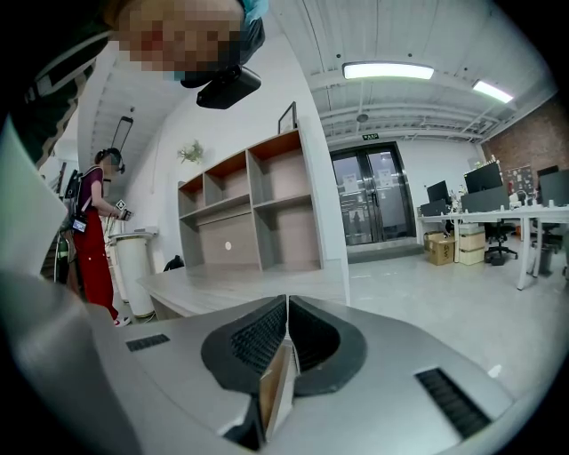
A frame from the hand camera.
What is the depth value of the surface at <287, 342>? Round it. about 0.2 m
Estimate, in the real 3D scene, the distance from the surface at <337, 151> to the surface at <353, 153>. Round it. about 0.4 m
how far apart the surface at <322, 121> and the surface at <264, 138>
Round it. about 2.1 m
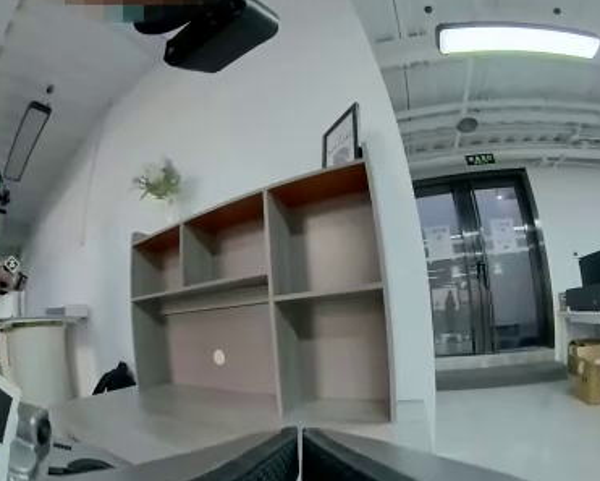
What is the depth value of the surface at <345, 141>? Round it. about 0.7 m
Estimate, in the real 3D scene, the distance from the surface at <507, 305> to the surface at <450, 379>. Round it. about 1.3 m
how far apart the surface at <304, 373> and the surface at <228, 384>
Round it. about 0.3 m
